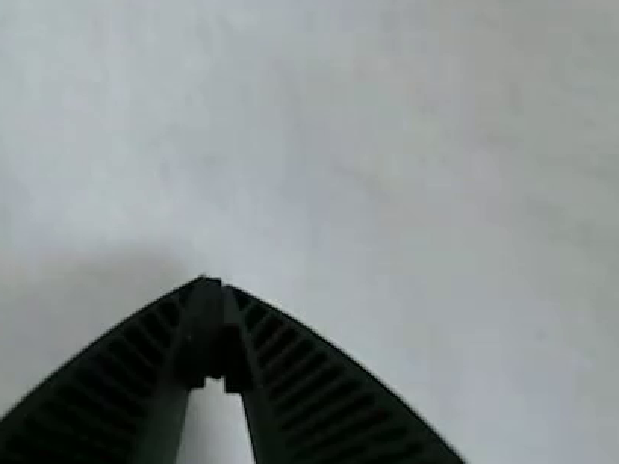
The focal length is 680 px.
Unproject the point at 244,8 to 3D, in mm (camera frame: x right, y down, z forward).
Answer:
(-16, -55, 164)

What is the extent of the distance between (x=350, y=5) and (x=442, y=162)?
44 mm

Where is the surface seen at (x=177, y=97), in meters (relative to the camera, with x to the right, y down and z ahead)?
(-0.032, -0.033, 0.162)

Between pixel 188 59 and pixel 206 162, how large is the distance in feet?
0.09

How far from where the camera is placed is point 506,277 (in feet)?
0.54

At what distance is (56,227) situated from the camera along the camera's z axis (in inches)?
6.23

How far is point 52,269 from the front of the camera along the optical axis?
0.516ft

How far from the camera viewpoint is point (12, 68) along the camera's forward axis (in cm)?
16.2

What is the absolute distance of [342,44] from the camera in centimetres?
16.4

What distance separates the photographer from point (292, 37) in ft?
0.54

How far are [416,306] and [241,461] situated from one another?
5.3cm

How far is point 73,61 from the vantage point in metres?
0.16

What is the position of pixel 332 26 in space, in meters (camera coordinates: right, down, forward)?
(0.006, -0.050, 0.165)

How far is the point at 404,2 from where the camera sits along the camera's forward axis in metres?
0.17

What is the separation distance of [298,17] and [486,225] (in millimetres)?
67

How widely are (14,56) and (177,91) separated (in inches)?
1.64

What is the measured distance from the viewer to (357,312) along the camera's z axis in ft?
0.53
